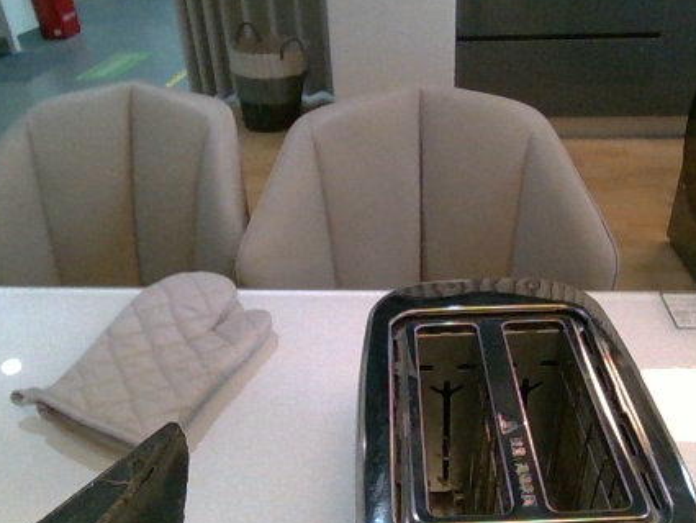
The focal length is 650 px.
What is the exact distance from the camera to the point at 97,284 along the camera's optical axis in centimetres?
107.3

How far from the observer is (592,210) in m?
0.847

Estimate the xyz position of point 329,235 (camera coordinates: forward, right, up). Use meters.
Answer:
(0.925, -0.024, 0.035)

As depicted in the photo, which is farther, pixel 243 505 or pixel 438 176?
pixel 438 176

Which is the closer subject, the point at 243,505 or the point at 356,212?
the point at 243,505

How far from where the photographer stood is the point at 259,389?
2.111ft

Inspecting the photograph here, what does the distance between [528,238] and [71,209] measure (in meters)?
0.684

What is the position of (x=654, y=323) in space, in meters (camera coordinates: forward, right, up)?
(0.693, 0.339, -0.069)

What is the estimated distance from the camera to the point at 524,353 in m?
0.399

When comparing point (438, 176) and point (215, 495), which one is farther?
point (438, 176)

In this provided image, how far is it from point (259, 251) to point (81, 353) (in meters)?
0.250

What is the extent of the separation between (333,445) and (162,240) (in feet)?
1.830

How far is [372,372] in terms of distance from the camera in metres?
0.360

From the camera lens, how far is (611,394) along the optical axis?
0.340 meters

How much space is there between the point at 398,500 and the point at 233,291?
51.1cm

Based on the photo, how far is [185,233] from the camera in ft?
3.267

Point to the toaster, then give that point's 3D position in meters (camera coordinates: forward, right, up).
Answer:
[526, 509], at (0.273, 0.078, -0.108)

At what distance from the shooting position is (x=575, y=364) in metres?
0.370
